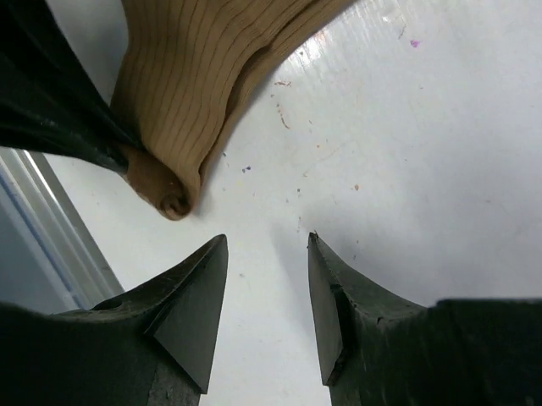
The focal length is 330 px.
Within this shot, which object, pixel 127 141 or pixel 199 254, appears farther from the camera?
pixel 127 141

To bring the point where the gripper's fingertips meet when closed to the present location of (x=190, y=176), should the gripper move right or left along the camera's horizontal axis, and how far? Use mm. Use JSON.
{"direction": "left", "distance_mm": 46}

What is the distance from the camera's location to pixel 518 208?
136 mm

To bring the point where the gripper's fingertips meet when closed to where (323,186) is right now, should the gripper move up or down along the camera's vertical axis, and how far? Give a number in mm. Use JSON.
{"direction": "up", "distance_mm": 26}

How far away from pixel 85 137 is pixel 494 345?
196 mm

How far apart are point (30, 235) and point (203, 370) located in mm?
319

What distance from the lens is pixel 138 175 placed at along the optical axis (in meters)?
0.20

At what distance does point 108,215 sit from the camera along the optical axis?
0.27 m

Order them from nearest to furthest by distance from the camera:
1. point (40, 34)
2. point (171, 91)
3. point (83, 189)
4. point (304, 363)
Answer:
point (40, 34), point (171, 91), point (304, 363), point (83, 189)

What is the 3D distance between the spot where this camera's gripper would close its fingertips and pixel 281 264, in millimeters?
58

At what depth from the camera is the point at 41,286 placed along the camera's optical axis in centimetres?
36.2

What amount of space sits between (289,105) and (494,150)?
3.63 inches

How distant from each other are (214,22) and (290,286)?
15.1 cm

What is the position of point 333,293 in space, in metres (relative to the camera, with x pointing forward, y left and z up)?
(0.082, -0.014, -0.023)

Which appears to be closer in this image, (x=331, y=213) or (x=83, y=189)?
(x=331, y=213)

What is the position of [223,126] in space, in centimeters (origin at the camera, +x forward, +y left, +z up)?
(17.8, 2.9, 4.0)

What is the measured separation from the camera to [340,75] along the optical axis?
14.9 cm

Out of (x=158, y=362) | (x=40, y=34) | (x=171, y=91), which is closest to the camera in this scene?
(x=158, y=362)

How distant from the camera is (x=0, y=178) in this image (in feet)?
1.05

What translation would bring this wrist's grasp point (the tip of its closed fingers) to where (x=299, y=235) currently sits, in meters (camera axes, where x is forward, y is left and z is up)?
(0.041, -0.017, -0.001)

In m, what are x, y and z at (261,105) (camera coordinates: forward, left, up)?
(0.172, 0.009, 0.050)

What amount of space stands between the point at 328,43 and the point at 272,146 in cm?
5.7

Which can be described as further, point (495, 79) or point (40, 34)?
point (40, 34)

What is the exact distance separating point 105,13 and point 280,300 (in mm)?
206

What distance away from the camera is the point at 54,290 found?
349 mm

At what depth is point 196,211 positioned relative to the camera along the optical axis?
220 millimetres

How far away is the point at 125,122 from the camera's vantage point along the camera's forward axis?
0.20 metres
